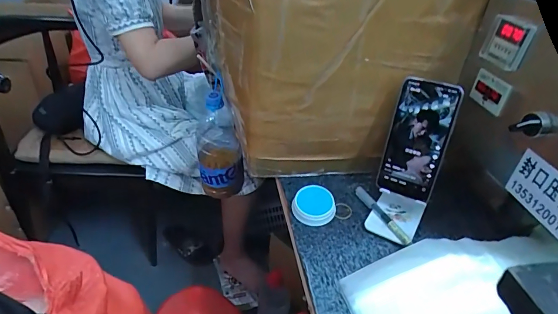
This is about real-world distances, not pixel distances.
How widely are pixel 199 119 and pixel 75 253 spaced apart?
0.542 m

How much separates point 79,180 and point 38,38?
54.5 centimetres

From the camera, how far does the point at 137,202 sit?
1.213 metres

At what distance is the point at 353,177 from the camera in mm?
608

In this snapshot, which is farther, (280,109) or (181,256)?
(181,256)

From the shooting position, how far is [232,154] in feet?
2.718

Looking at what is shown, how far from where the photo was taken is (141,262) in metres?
1.253

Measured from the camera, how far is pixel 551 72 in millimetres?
408

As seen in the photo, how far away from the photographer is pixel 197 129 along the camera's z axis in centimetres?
99.3

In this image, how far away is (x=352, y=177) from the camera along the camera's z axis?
0.608m

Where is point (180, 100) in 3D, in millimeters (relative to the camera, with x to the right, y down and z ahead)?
(-300, -172, 1086)

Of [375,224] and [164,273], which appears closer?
[375,224]

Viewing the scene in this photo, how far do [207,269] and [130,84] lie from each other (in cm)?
68.6

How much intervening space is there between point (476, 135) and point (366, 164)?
0.552 feet

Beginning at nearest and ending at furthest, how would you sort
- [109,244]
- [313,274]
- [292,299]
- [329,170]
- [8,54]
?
[313,274]
[329,170]
[292,299]
[109,244]
[8,54]

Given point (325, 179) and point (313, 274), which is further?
point (325, 179)

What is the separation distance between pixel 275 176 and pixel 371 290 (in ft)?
0.802

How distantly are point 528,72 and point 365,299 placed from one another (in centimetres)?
32.1

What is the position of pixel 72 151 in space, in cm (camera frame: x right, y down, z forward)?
(-60.1, -1.6, 104.2)

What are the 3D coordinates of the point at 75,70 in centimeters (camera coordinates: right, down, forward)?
(-84.9, -36.1, 149.7)

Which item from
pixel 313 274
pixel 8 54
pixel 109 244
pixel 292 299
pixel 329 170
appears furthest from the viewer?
pixel 8 54

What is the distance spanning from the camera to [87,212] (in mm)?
1138

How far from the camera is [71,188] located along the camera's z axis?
1.075 m
